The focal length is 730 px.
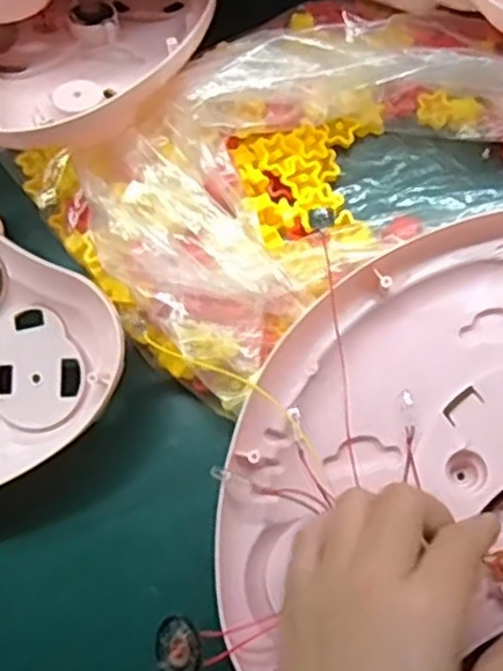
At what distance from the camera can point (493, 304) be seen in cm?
39.8

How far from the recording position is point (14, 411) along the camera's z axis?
0.423 m

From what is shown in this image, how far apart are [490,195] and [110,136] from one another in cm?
24.4

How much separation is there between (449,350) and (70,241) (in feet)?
0.774

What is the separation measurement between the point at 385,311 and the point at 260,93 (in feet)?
0.501

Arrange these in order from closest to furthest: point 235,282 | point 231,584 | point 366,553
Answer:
point 366,553 < point 231,584 < point 235,282

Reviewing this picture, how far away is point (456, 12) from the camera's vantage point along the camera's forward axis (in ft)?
1.437

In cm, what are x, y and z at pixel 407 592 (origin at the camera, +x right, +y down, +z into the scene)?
(6.2, 10.0, 29.4)

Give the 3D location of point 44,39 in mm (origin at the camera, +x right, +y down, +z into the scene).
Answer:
(-134, -191, 466)

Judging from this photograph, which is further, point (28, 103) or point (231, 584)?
point (28, 103)

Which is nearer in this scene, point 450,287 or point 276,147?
point 450,287

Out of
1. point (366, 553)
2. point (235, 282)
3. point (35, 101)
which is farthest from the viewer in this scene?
point (35, 101)

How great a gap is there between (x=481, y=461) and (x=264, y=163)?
0.216 meters

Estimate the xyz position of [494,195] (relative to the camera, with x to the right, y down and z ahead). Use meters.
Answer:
(0.161, -0.092, 0.461)

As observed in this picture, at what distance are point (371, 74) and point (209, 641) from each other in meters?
0.321

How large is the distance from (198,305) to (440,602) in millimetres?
194

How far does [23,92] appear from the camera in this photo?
1.438 ft

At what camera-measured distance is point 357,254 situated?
40.4cm

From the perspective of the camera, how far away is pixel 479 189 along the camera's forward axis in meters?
0.462

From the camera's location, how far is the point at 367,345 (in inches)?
15.41

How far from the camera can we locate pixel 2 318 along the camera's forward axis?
16.79 inches

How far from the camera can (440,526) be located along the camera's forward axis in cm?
32.6
